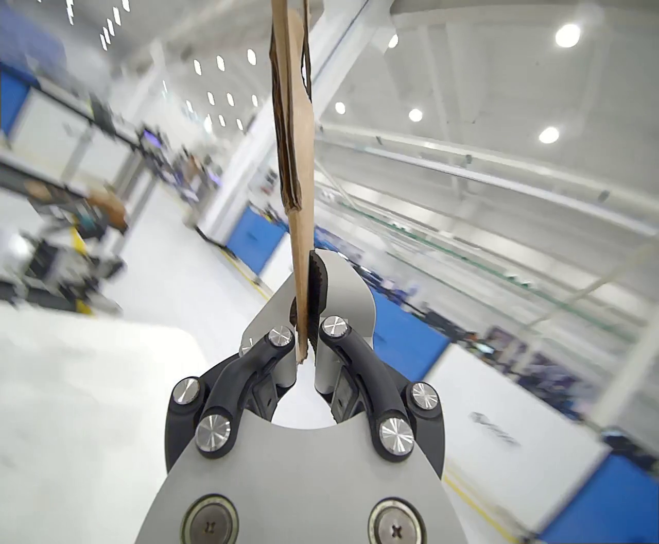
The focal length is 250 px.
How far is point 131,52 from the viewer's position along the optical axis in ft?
13.577

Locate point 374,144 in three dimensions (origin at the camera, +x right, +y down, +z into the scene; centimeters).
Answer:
(120.2, -238.0, 481.1)

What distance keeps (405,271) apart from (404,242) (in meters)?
0.585

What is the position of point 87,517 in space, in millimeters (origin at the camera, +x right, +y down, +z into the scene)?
(-288, 326, 291)

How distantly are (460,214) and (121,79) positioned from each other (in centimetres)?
649.3

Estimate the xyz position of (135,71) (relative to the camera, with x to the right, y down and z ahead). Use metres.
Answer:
(-3.109, -3.456, 4.246)

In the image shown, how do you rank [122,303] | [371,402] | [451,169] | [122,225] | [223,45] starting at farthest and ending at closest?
[223,45] → [451,169] → [122,303] → [122,225] → [371,402]

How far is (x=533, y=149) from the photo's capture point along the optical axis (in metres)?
2.891

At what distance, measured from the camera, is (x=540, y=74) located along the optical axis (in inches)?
89.85

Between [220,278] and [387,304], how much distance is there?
6.719 feet

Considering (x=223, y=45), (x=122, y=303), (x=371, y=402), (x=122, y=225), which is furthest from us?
(x=223, y=45)

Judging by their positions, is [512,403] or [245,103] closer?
[512,403]

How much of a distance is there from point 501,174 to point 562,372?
2.792 m

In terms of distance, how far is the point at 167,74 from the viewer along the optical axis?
4392 mm

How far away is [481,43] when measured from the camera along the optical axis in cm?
248.7

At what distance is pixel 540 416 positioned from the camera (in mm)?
1949

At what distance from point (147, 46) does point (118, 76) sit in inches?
29.16

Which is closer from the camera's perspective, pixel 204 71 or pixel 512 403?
pixel 512 403

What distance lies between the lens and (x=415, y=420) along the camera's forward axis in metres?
0.066

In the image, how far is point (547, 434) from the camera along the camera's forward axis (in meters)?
1.890

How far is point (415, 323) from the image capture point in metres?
2.663

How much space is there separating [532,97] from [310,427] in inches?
156.25

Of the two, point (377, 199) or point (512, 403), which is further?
point (377, 199)
